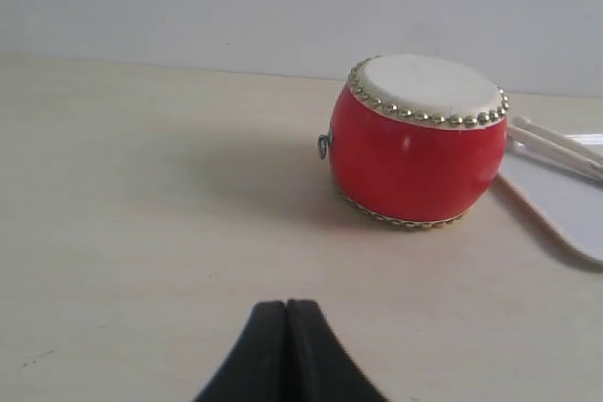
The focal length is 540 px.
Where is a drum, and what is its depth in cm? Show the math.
Position in the image: (413, 142)
Opposite edges: (336, 101), (494, 177)
Apparent size = √((494 − 336)² + (177 − 101)²) = 175 px
Real size ≈ 13.3 cm
Distance = focal length × real size / apparent size = 540 × 13.3 / 175 = 41.0 cm
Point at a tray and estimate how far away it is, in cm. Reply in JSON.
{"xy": [594, 217], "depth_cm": 47.3}
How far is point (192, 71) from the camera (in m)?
0.658
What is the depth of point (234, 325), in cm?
34.2
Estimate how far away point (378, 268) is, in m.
0.398
